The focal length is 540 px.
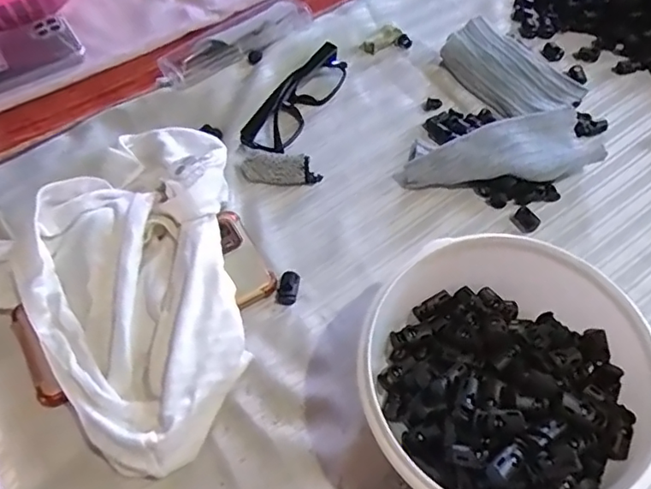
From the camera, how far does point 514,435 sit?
29.2 cm

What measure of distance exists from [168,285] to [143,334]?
0.035m

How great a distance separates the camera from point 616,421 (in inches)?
11.47

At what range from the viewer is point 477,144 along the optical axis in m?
0.428

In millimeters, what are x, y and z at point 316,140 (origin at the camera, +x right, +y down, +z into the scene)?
(-7, -96, 495)

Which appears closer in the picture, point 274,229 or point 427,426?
point 427,426

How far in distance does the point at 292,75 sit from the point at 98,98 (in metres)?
0.209

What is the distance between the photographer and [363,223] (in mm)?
439

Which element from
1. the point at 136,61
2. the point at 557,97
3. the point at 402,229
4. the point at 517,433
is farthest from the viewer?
the point at 136,61

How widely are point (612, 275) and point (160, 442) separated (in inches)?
13.04

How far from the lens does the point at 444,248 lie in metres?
0.332

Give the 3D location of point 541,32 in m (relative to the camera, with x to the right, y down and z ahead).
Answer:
(0.224, -0.220, 0.546)

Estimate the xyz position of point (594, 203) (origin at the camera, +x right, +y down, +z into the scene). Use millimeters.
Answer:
(221, -34, 433)

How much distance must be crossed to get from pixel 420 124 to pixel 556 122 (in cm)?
11.6

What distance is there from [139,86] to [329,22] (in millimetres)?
211

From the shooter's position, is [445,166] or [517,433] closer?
[517,433]

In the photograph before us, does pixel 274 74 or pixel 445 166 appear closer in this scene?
pixel 445 166

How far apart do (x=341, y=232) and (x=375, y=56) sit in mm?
217

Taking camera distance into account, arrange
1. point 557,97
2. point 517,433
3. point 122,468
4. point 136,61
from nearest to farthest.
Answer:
point 517,433 → point 122,468 → point 557,97 → point 136,61

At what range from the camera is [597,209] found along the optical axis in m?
0.429

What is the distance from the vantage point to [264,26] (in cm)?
55.7

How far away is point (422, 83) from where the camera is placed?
0.522m

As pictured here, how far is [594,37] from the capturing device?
532mm
